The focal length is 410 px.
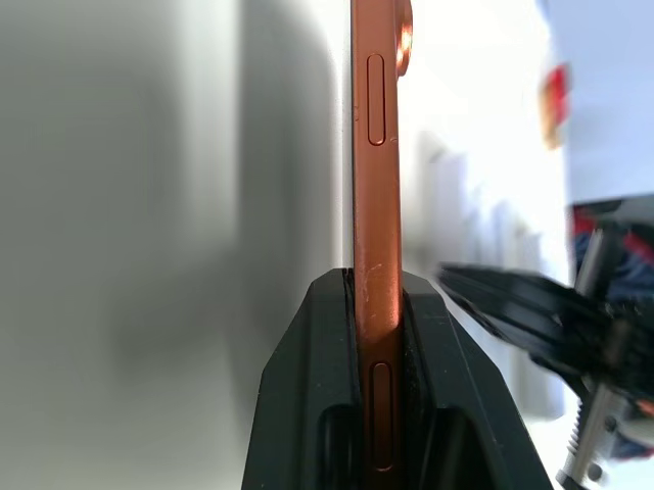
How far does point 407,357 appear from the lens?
6.9 centimetres

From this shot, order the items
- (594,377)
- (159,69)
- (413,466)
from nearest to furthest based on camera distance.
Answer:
1. (413,466)
2. (159,69)
3. (594,377)

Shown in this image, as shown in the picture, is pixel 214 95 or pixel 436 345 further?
pixel 214 95

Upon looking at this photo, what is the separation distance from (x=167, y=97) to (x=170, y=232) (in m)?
0.035

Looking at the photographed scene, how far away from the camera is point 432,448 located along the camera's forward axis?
0.060m

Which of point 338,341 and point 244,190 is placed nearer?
point 338,341

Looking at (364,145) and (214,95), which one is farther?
(214,95)

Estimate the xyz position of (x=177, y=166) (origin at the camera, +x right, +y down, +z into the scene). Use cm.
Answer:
(-3.8, -2.0, 10.2)

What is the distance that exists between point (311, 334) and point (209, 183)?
0.059 metres

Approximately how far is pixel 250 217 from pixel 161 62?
0.152 ft

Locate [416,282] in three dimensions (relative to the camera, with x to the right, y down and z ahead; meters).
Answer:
(0.019, 0.007, 0.084)

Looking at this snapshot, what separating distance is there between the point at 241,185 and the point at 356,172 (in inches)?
2.00

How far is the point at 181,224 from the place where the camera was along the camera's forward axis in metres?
0.101

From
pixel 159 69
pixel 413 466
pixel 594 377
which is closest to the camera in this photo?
pixel 413 466

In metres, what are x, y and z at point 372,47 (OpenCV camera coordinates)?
(0.009, -0.040, 0.079)

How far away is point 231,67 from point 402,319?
92mm

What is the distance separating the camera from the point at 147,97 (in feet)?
0.319

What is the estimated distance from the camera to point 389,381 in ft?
0.231

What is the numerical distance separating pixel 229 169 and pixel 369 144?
52 mm

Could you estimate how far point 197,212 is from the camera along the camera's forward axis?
105mm

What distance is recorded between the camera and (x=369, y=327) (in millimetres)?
71

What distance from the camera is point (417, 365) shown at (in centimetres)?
6.3

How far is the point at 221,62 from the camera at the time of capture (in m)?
0.116
